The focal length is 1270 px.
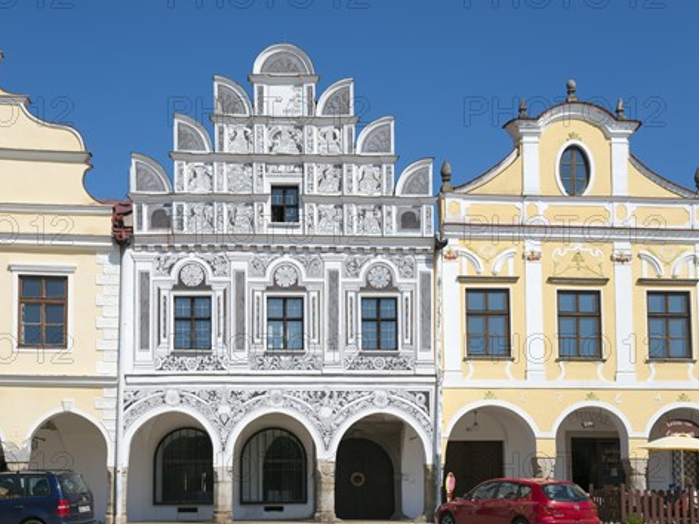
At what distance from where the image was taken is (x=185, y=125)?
32729mm

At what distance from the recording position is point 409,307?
108ft

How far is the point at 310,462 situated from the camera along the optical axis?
111 ft

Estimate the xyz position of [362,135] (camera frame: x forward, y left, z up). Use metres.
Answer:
(33.30, -0.33, 3.31)

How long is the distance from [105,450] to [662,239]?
15808 mm

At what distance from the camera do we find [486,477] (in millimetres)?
34833

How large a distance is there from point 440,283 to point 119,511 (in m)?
10.0

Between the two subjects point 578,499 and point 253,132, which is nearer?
point 578,499

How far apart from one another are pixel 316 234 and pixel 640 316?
353 inches

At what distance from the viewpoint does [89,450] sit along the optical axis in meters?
33.0

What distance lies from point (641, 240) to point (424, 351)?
6.75 metres

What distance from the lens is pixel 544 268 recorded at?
3391cm

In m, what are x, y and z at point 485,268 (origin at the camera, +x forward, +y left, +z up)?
(33.68, -3.57, -0.18)

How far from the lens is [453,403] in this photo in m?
32.9

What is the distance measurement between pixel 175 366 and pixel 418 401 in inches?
246

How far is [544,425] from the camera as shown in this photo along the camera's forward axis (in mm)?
33164

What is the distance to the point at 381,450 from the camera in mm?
34630

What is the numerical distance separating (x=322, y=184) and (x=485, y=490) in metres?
9.60

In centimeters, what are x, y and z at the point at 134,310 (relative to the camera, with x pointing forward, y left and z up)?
(3216, 547, -122)

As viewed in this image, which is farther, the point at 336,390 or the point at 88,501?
the point at 336,390

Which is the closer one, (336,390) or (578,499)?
(578,499)
